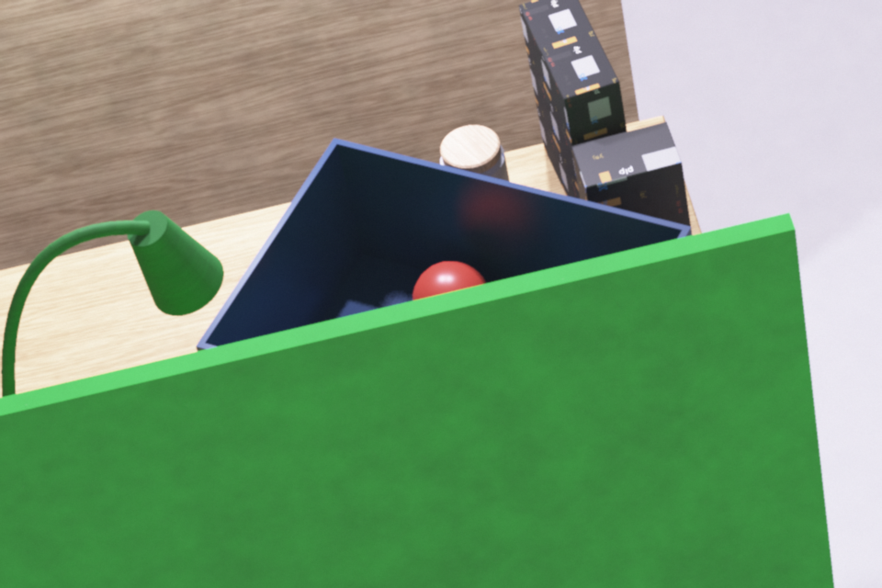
Question: What's the distance to the box at <570, 83> from the camera position?
[1] 49.4 feet
[2] 24.3 feet
[3] 12.0 feet
[4] 100.0 feet
Answer: [3] 12.0 feet

Question: Give me the direct distance from the spot at <815, 174> to the box at <570, 83>.
[1] 8.9 feet
[2] 4.2 feet
[3] 2.0 feet
Answer: [2] 4.2 feet

Question: the depth at the spot at <494, 321>?
[1] 4.7 feet
[2] 10.0 feet
[3] 2.2 feet
[4] 1.0 feet
Answer: [2] 10.0 feet

Question: what is distance of the spot at <815, 174> to the camera
[1] 9.4 feet
[2] 3.3 feet
[3] 5.5 feet
[4] 16.0 feet
Answer: [4] 16.0 feet

Question: Of the spot at <242, 310> and the spot at <79, 414>, which lies nearer to the camera?
[1] the spot at <242, 310>
[2] the spot at <79, 414>
Answer: [2] the spot at <79, 414>

Question: how far away is the spot at <126, 575> from the spot at <79, 414>
[1] 0.4 feet
[2] 0.1 feet
[3] 0.2 feet
[4] 0.7 feet
Answer: [4] 0.7 feet

